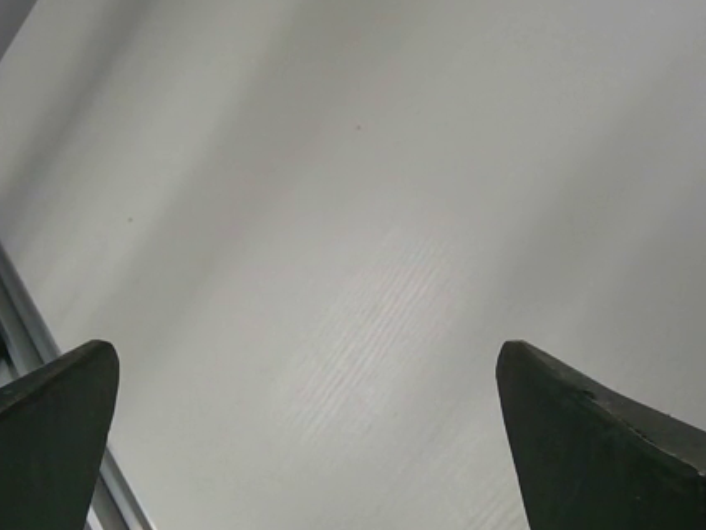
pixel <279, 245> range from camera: 443 mm
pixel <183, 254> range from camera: 494 mm
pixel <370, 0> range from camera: 460 mm
